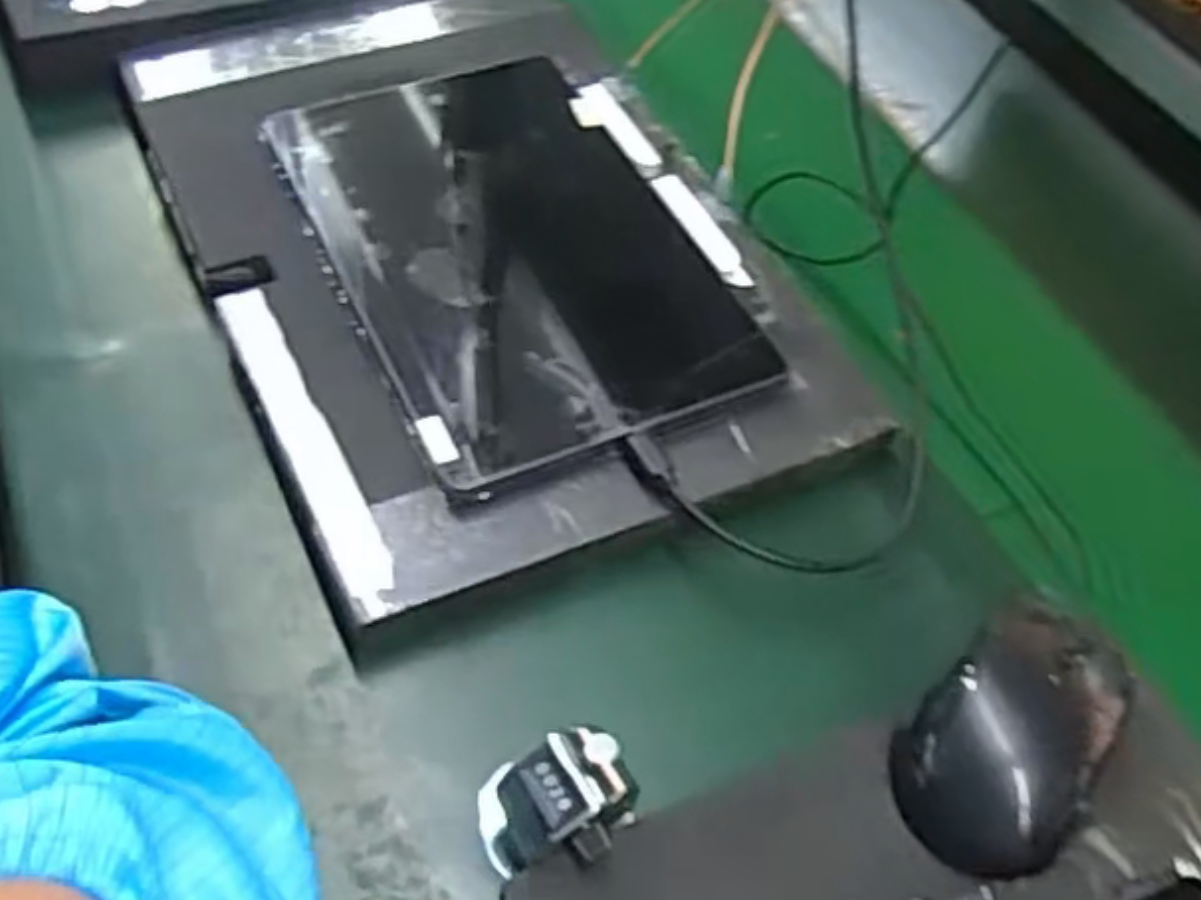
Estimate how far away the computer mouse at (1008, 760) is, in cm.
43.3
